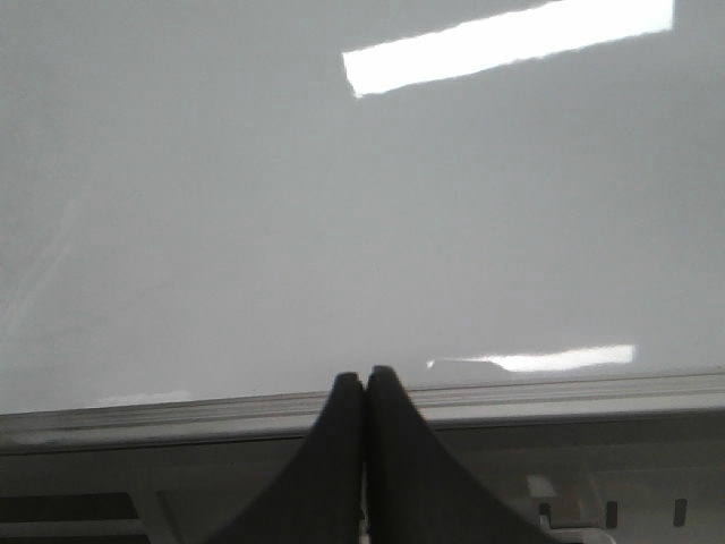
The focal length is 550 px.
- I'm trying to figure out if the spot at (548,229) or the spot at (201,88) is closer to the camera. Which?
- The spot at (548,229)
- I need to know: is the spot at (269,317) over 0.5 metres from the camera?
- Nope
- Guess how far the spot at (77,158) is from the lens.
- Approximately 0.34 metres
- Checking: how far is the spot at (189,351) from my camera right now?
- Approximately 0.31 metres
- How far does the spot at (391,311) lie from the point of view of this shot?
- Approximately 0.29 metres
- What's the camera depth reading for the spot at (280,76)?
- Approximately 0.33 metres
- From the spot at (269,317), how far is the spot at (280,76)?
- Approximately 0.14 metres
